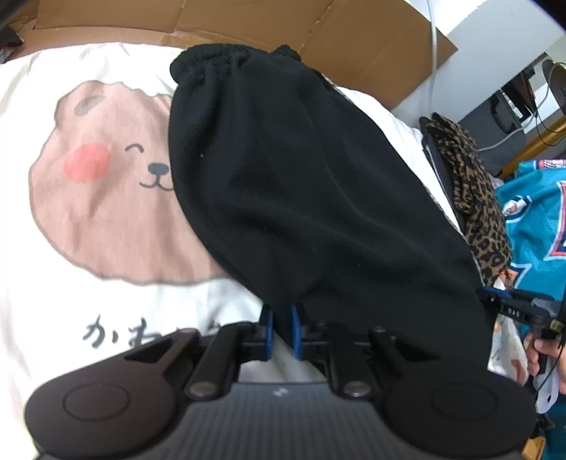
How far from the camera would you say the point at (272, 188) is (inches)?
6.8
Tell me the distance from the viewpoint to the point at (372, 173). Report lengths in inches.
9.8
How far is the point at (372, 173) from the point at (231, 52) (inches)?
7.2
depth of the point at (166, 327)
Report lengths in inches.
5.4
